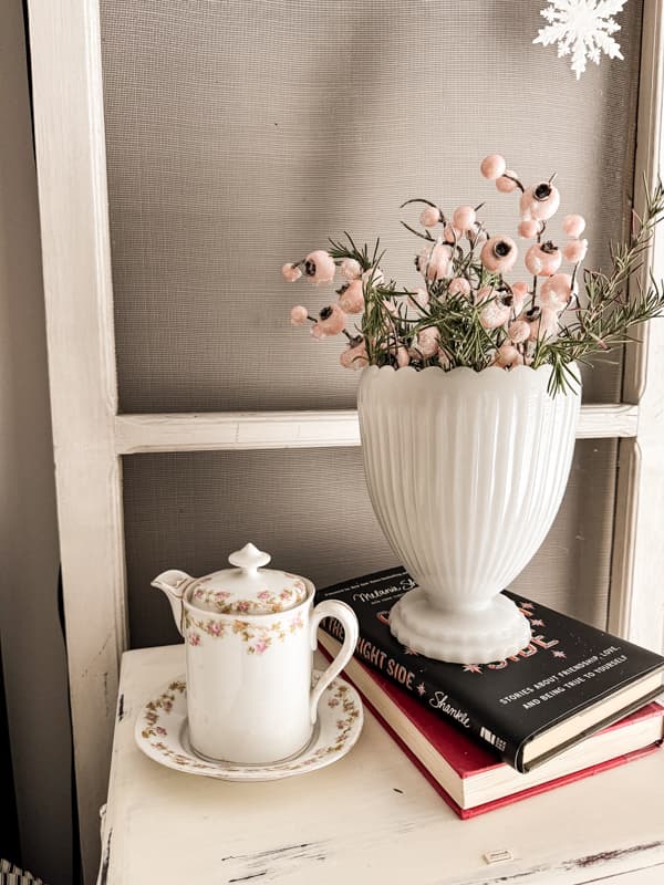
**Question:** Find the distance between the porcelain saucer and the camera. Report lengths in cm. Reply in plain English.
**Answer:** Estimated at 68.5cm.

**Question:** Estimate the true distance between the teapot lid at [248, 586] and the white milk glass vase at [464, 495]. Report lengths in cm. Reply in plain English.
**Answer:** Roughly 15.2cm in a straight line.

**Question:** So which is further, the teapot lid or the point at [86, 96]? Reply in plain English.
**Answer:** The point at [86, 96] sits farther back.

**Question:** Seen from the camera, which is farther off, the white milk glass vase or the point at [143, 326]? Reply in plain English.
**Answer:** That would be the point at [143, 326].

